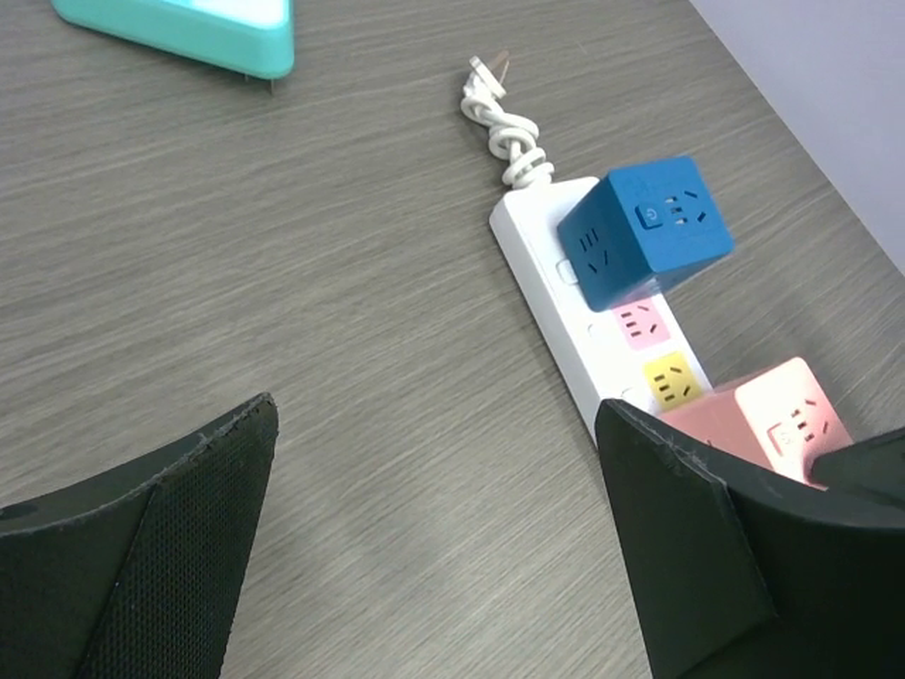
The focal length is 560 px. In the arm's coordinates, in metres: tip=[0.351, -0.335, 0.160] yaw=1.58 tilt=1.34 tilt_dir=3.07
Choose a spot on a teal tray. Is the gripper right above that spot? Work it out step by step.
Teal tray: pixel (243, 36)
Where the gripper would land: (355, 499)
Offset right in the picture ≈ -0.087 m
Offset up in the picture ≈ 0.234 m
Picture right, in the arm's axes = (cos(yaw), sin(yaw)) = (cos(1.58), sin(1.58)) = (-0.009, 1.000)
Picture up, in the arm's axes = (-sin(yaw), cos(yaw)) = (-1.000, -0.009)
Move = offset right · picture right + offset up · picture up = -0.087 · (-0.009, 1.000) + 0.234 · (-1.000, -0.009) = (-0.233, -0.089) m
Target = tip + move = (0.351, -0.335) + (-0.233, -0.089) = (0.118, -0.424) m
Distance to move = √((-0.233)² + (-0.089)²) = 0.249 m
Lined up (within 0.02 m)? 0.249 ≥ 0.02, so no
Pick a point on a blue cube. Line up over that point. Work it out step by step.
Blue cube: pixel (645, 229)
Where the gripper would land: (355, 499)
Offset right in the picture ≈ 0.118 m
Offset up in the picture ≈ 0.118 m
Picture right, in the arm's axes = (cos(yaw), sin(yaw)) = (cos(1.58), sin(1.58)) = (-0.009, 1.000)
Picture up, in the arm's axes = (-sin(yaw), cos(yaw)) = (-1.000, -0.009)
Move = offset right · picture right + offset up · picture up = 0.118 · (-0.009, 1.000) + 0.118 · (-1.000, -0.009) = (-0.119, 0.117) m
Target = tip + move = (0.351, -0.335) + (-0.119, 0.117) = (0.232, -0.218) m
Distance to move = √((-0.119)² + 0.117²) = 0.167 m
Lined up already (within 0.02 m)? 0.167 ≥ 0.02, so no
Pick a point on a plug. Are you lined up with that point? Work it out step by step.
Plug: pixel (771, 418)
Where the gripper would land: (355, 499)
Offset right in the picture ≈ 0.177 m
Offset up in the picture ≈ 0.029 m
Picture right, in the arm's axes = (cos(yaw), sin(yaw)) = (cos(1.58), sin(1.58)) = (-0.009, 1.000)
Picture up, in the arm's axes = (-sin(yaw), cos(yaw)) = (-1.000, -0.009)
Move = offset right · picture right + offset up · picture up = 0.177 · (-0.009, 1.000) + 0.029 · (-1.000, -0.009) = (-0.031, 0.177) m
Target = tip + move = (0.351, -0.335) + (-0.031, 0.177) = (0.320, -0.158) m
Distance to move = √((-0.031)² + 0.177²) = 0.180 m
Lined up (within 0.02 m)? 0.180 ≥ 0.02, so no
